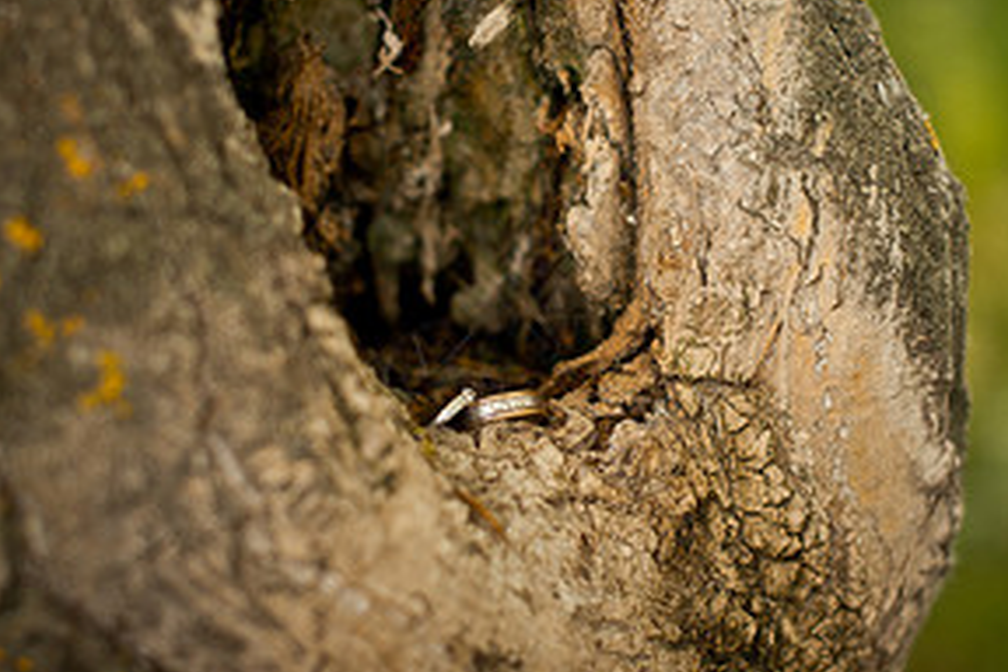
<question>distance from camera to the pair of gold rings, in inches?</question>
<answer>approx. 16.3 inches</answer>
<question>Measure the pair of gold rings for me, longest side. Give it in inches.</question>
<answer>approx. 1.2 inches</answer>
